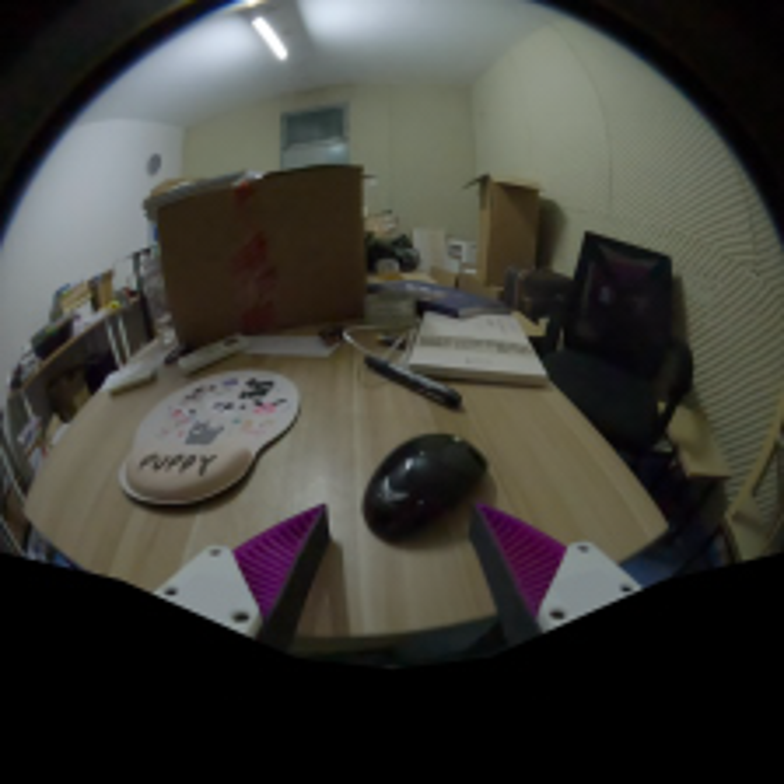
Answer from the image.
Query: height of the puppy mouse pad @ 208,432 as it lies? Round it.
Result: 1 inch.
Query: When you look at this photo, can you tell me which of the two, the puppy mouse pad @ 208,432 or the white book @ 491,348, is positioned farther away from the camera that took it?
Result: The white book.
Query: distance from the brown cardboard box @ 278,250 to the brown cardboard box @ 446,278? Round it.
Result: 95 inches.
